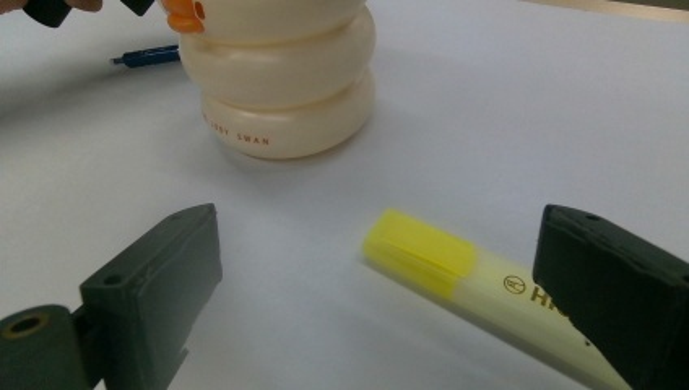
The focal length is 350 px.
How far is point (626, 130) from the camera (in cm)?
20.0
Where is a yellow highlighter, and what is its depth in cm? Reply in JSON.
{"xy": [472, 281], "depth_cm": 12.7}
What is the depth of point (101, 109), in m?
0.24
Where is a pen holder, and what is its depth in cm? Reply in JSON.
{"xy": [277, 54], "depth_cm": 15.1}
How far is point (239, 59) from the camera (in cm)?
15.1
